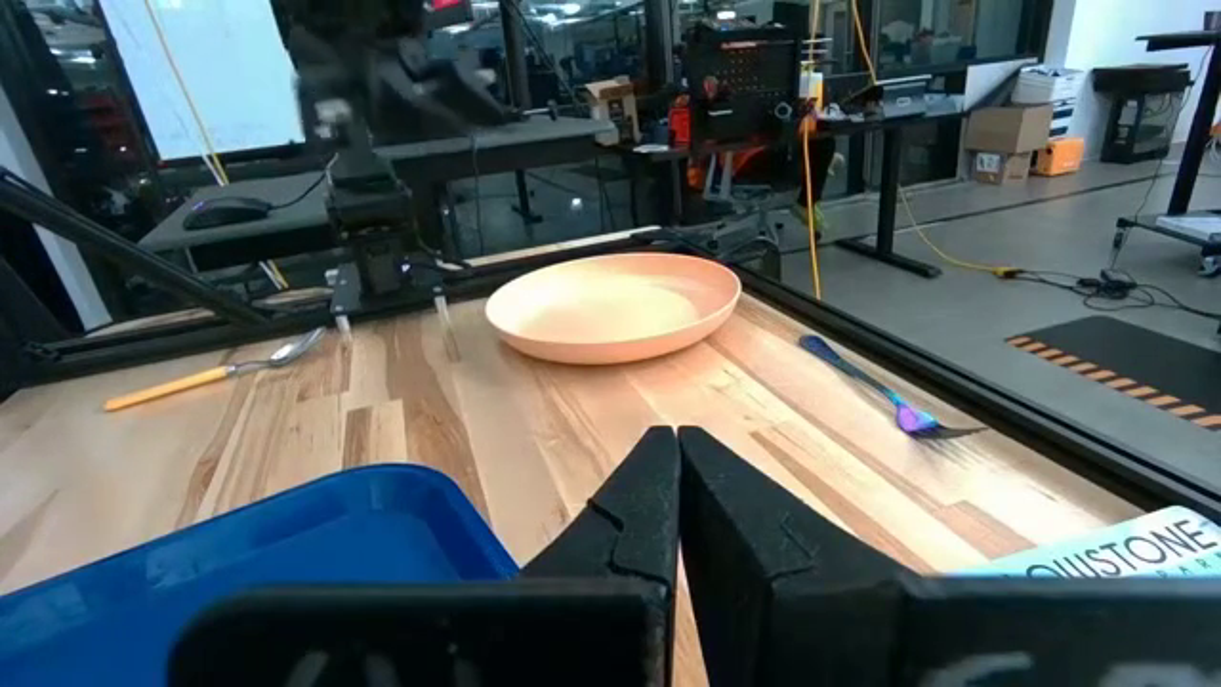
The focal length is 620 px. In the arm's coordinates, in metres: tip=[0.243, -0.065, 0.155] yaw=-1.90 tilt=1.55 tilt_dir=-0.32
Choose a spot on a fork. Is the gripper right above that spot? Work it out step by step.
Fork: pixel (918, 422)
Spot straight below the gripper: below the picture
Gap right in the picture ~ 0.174 m
Gap up in the picture ~ 0.269 m
Picture right, in the arm's axes = (cos(yaw), sin(yaw)) = (cos(-1.90), sin(-1.90)) = (-0.323, -0.946)
Picture up, in the arm's axes = (-sin(yaw), cos(yaw)) = (0.946, -0.323)
Move = gap right * picture right + gap up * picture up = 0.174 * (-0.323, -0.946) + 0.269 * (0.946, -0.323) = (0.198, -0.251) m
Goal = tip + move = (0.243, -0.065) + (0.198, -0.251) = (0.441, -0.316) m
Length of the move = sqrt(0.198**2 + (-0.251)**2) = 0.320 m
Lined up (within 0.02 m)? 0.320 >= 0.02, so no
